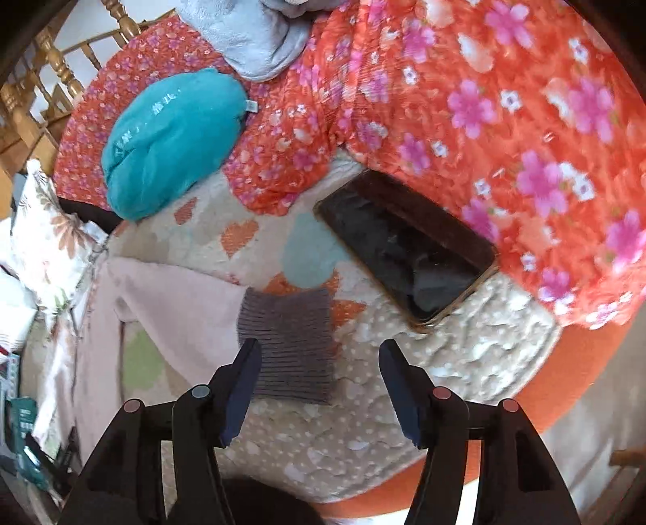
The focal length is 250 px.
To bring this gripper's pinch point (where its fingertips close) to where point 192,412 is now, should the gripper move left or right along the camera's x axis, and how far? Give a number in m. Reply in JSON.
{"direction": "left", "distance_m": 0.041}

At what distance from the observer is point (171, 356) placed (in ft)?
0.70

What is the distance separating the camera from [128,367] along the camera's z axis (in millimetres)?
241

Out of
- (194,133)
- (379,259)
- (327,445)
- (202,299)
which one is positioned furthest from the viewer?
(194,133)

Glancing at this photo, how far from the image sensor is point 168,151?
33.7cm

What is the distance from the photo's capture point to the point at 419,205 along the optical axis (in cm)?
17.9

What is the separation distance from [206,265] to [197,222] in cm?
10.5

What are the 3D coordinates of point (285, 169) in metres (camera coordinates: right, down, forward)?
(-0.041, -0.132, 0.281)

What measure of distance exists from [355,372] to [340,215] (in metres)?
0.14

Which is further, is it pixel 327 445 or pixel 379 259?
pixel 379 259

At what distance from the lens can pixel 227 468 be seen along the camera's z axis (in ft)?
0.47

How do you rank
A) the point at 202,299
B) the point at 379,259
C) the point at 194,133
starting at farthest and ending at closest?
the point at 194,133
the point at 202,299
the point at 379,259

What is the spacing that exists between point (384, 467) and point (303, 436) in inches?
2.21

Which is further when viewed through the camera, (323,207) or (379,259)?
(323,207)

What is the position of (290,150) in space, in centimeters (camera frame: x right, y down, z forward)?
(-3.5, -15.4, 27.2)

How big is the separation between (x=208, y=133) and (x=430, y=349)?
1.443ft

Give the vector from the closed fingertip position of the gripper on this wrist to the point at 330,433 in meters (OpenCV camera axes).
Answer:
(0.006, 0.062, 0.005)

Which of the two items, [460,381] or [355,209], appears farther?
[355,209]

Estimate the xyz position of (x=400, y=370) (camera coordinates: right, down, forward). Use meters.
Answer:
(0.032, 0.036, 0.088)

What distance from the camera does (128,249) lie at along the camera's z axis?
1.314 ft

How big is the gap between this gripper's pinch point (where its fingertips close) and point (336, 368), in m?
0.04

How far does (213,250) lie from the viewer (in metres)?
0.29

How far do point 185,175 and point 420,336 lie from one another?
447 millimetres

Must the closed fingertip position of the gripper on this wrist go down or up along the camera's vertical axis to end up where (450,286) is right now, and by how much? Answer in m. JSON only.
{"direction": "up", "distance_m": 0.031}

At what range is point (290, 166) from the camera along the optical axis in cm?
27.5

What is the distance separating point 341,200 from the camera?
0.746 ft

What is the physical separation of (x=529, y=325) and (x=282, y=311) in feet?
0.59
